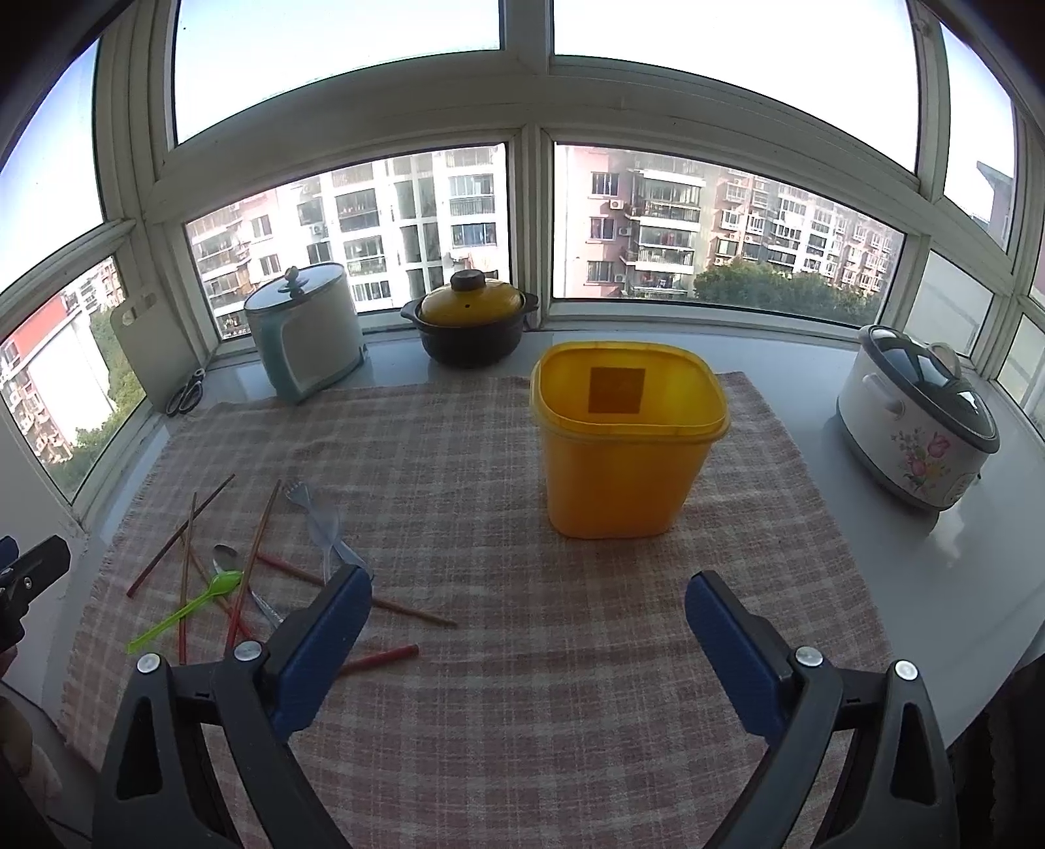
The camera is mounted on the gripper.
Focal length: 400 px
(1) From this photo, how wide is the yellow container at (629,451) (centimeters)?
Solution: 12.9 centimetres
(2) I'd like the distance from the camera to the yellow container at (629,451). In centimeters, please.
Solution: 26.3 centimetres
